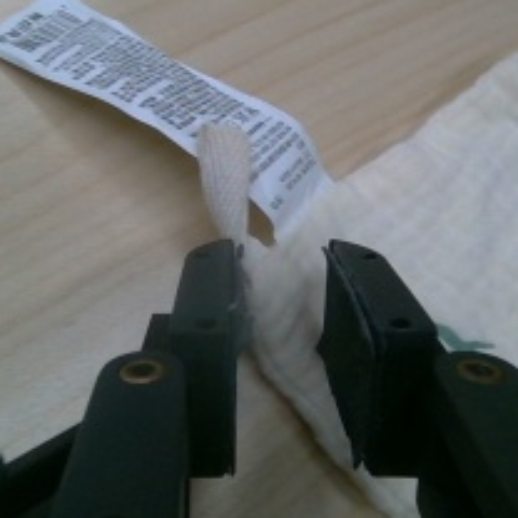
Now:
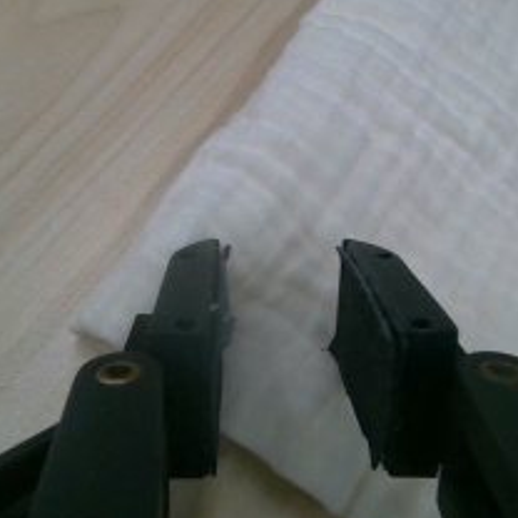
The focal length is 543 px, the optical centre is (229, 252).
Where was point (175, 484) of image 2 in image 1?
on the gripper
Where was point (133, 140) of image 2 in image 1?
out of view
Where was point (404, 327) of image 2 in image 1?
on the gripper
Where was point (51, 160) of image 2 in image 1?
out of view
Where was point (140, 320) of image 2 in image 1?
on the gripper
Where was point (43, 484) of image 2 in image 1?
on the gripper
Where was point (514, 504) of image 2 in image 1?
on the gripper
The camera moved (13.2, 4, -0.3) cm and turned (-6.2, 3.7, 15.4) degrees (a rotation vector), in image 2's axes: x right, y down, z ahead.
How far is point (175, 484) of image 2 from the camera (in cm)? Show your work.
Same point in image 1: it moves with the camera, so can't triangulate
Depth by eye ≈ 10.4 cm
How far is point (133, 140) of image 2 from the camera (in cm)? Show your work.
Same point in image 1: out of view, so can't triangulate
Depth by eye ≈ 13.4 cm
